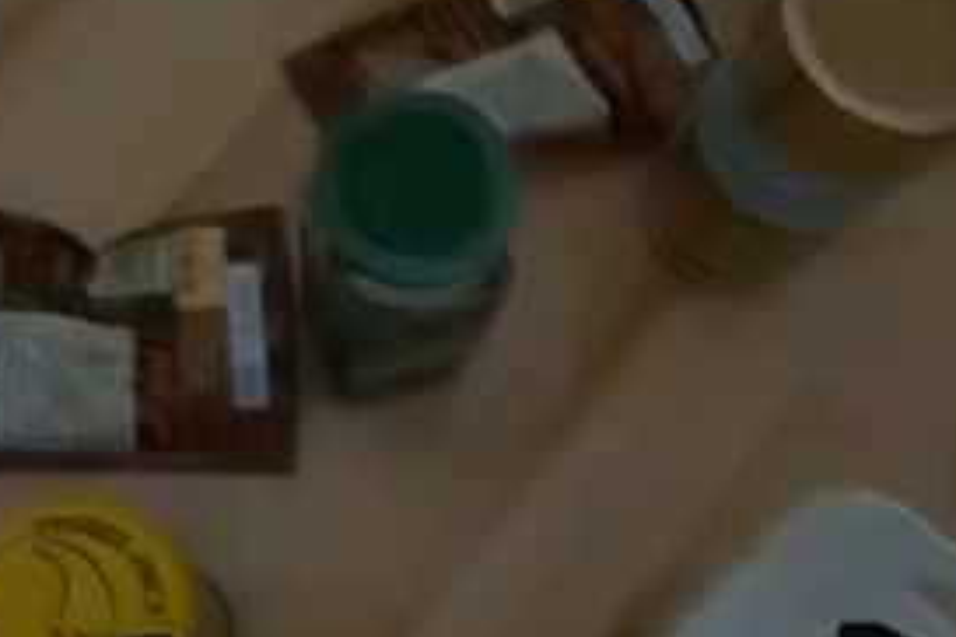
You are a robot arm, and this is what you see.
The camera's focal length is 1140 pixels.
If the lid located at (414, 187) is nudged a bit to the right in the camera view, does the horizontal gap between it and the brown packet located at (64, 358) shrink? no
If a finger tracing straight across the picture must touch the brown packet located at (64, 358) before the lid, does it start from the left or right? left
